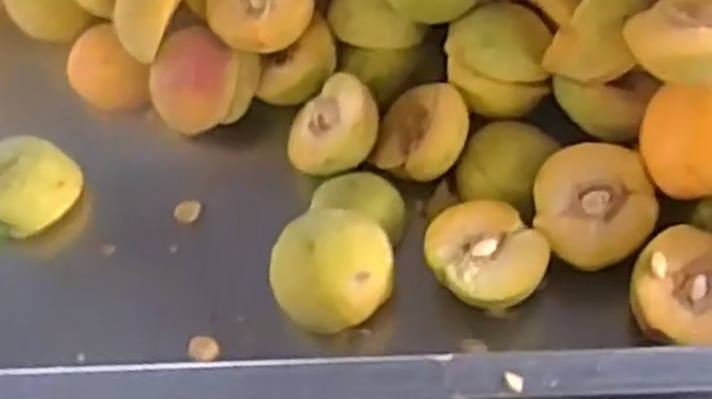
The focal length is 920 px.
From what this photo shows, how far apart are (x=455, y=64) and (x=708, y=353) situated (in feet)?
0.724

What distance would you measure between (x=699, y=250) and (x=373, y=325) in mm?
172

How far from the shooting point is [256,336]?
49.4cm

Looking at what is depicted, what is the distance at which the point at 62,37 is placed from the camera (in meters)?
0.617

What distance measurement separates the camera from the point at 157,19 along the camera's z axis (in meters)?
0.553

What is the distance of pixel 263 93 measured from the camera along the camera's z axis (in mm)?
562

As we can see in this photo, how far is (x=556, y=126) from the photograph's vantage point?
0.523 meters

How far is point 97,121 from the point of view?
59.8 centimetres

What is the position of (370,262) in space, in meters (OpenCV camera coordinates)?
(0.008, 0.032, 0.467)

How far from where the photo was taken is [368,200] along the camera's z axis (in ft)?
1.654

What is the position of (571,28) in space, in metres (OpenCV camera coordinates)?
(0.112, -0.089, 0.469)

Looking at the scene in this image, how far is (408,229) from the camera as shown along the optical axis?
52.0 centimetres

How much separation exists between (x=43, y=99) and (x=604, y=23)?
357 millimetres

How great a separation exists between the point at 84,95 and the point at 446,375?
318mm

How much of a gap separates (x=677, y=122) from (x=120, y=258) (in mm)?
316

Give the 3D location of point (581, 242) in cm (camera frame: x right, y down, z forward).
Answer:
(11.7, 2.2, 46.8)

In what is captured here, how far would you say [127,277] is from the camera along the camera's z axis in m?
0.533
